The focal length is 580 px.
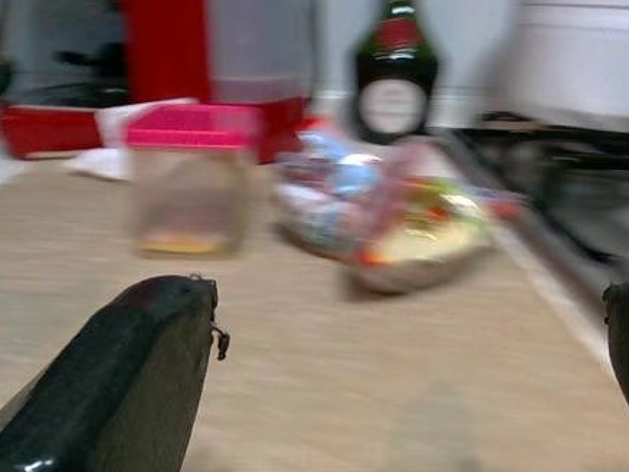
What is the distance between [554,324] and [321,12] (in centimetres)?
48.5

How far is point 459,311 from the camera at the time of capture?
246mm

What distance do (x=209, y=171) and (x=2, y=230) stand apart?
13.0 cm

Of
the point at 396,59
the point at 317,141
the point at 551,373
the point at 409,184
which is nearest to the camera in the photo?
the point at 551,373

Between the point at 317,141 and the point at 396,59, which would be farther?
the point at 396,59

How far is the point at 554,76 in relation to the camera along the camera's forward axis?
0.45 m

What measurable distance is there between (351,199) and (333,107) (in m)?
0.38

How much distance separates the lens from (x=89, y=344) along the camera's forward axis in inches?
2.85

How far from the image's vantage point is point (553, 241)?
30.4cm

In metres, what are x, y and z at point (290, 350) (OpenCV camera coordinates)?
(-0.009, 0.043, 0.218)

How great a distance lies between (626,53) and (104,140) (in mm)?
407

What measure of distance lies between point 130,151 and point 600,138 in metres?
0.38

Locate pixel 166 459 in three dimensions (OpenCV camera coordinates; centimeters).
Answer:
(-2.0, 3.1, 8.2)

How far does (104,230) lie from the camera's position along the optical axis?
0.33m

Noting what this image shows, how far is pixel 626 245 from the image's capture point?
0.950ft

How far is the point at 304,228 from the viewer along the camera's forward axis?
29.6 centimetres

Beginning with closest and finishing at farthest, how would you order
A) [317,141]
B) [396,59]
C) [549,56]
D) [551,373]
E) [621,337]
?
[621,337] → [551,373] → [317,141] → [549,56] → [396,59]

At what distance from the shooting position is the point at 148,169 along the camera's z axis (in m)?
0.28

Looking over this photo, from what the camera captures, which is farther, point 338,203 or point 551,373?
point 338,203

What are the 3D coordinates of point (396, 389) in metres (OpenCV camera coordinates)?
(0.028, 0.053, 0.197)

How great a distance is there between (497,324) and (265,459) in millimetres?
116

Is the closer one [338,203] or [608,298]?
[608,298]

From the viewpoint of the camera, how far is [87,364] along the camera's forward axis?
6.8cm
